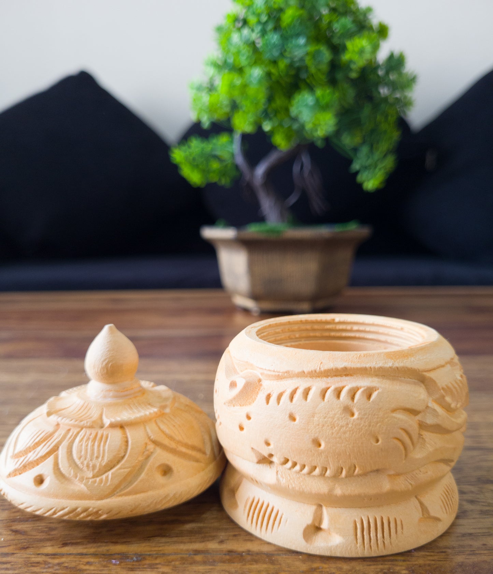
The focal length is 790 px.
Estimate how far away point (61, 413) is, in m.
0.337
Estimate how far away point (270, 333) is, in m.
0.358
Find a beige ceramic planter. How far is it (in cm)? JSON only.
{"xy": [341, 433], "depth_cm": 29.6}
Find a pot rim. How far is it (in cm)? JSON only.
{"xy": [319, 361], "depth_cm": 30.3}
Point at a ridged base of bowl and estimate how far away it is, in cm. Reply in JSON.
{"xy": [339, 520], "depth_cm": 31.1}
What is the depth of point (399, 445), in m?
0.298
